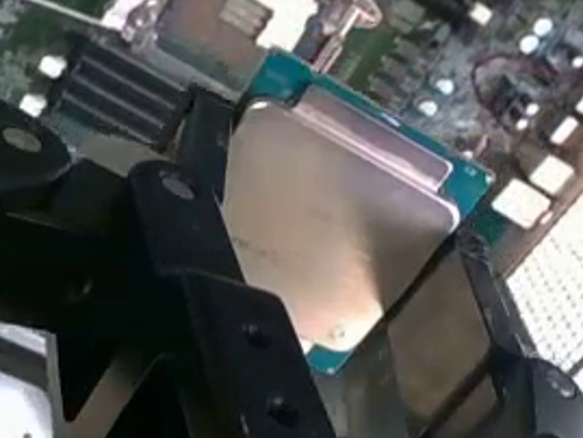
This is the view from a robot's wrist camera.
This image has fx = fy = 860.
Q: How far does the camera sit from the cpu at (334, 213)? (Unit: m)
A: 0.144 m
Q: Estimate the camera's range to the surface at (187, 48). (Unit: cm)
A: 37.6 cm
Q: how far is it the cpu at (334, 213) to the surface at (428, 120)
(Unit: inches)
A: 10.4 in
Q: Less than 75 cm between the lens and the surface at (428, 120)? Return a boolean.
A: true
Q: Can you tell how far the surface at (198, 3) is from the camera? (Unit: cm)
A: 36.6 cm
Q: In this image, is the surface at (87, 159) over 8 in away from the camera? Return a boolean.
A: false
